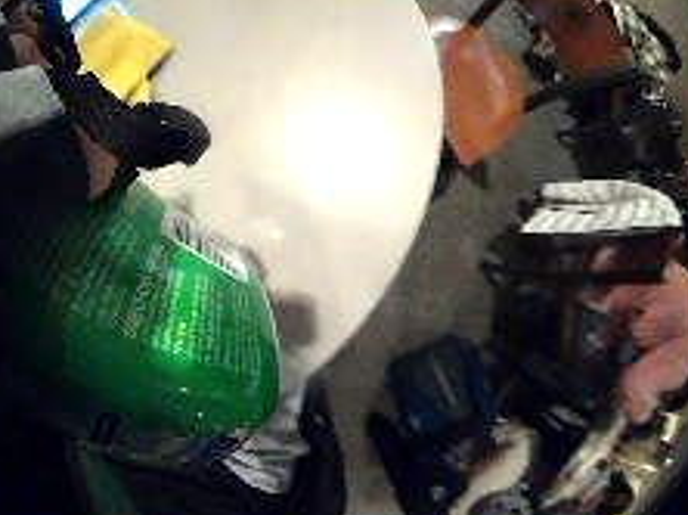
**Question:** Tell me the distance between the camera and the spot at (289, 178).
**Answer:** 17.7 cm.

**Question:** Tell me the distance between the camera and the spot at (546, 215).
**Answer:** 76.3 cm.

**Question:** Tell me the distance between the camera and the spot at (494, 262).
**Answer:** 113.2 cm.

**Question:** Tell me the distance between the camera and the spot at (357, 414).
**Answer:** 116.4 cm.

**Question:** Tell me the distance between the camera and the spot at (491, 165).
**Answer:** 104.7 cm.

